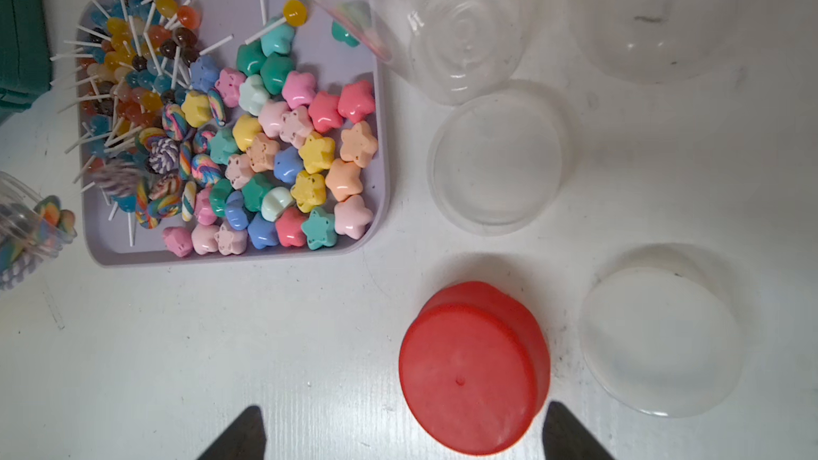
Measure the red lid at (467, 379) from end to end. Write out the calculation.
True size ≈ 7.1 cm
Endpoints: (429, 433), (520, 304)
Size in the image = √((520 − 429)² + (433 − 304)²) = 158 px
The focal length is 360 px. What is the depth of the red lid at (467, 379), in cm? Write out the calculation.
Distance from the camera = focal length × true size / size in the image = 360 × 7.1 / 158 = 16.2 cm
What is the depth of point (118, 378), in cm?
32.3
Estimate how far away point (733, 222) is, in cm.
14.5
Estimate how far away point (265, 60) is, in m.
0.237
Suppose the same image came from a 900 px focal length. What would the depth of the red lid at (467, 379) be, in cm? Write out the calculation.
Distance from the camera = focal length × true size / size in the image = 900 × 7.1 / 158 = 40.4 cm
